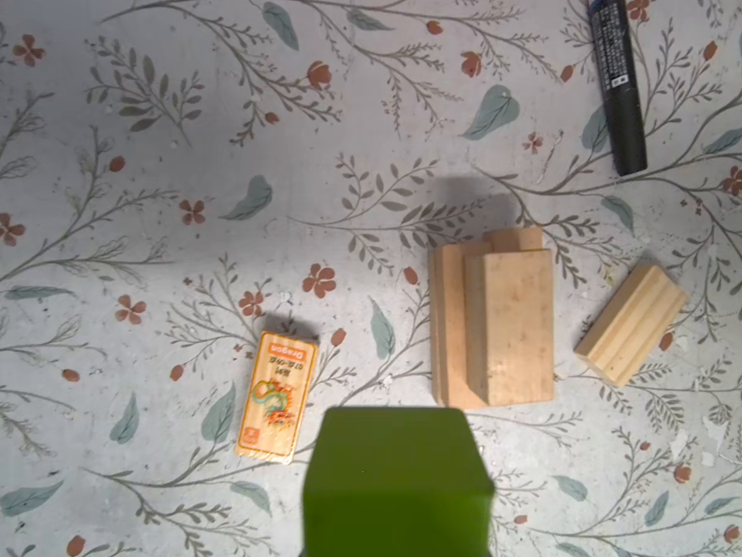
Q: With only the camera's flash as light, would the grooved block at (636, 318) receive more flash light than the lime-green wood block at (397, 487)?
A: no
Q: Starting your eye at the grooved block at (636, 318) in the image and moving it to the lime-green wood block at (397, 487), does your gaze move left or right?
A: left
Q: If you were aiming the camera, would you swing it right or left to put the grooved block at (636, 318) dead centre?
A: right
